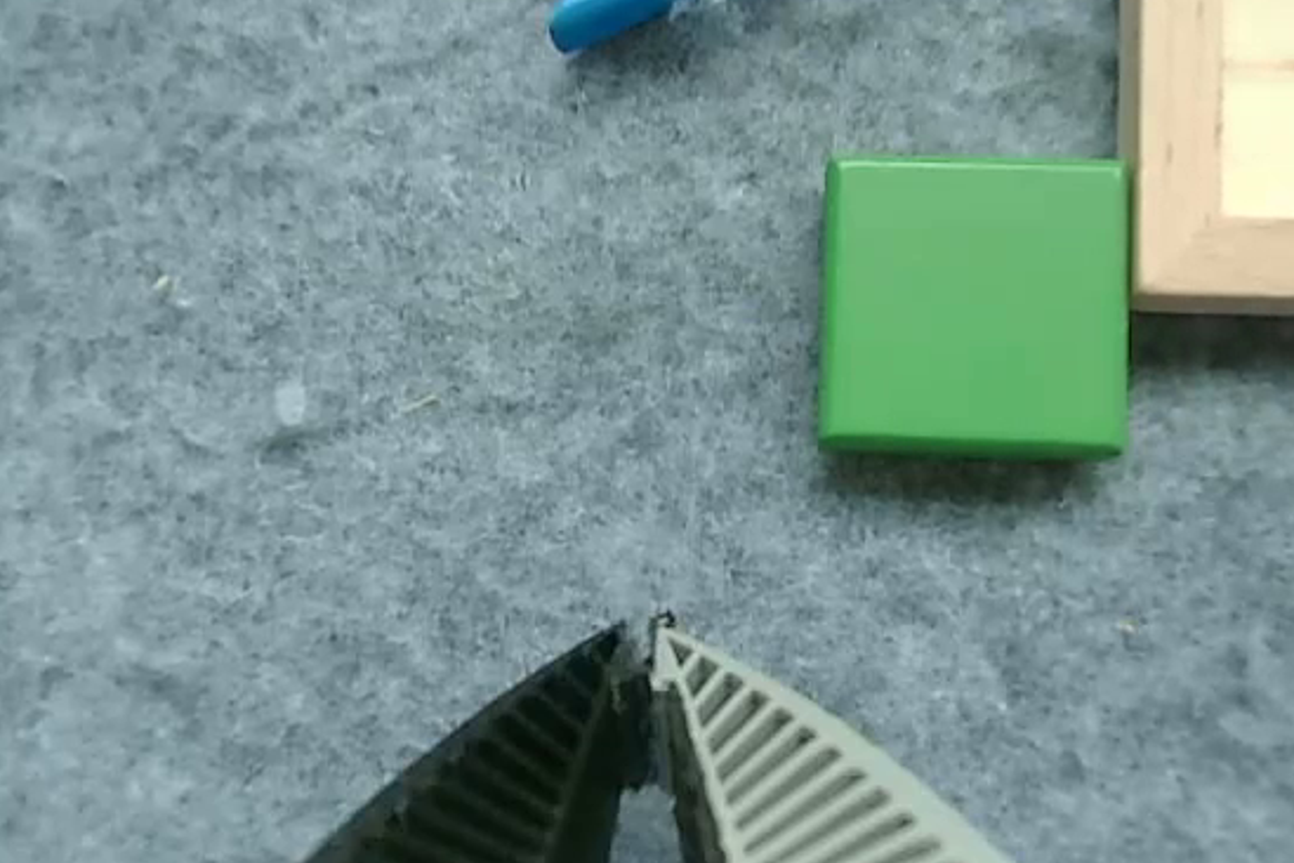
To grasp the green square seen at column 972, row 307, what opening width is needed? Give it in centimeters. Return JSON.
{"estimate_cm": 3.5}
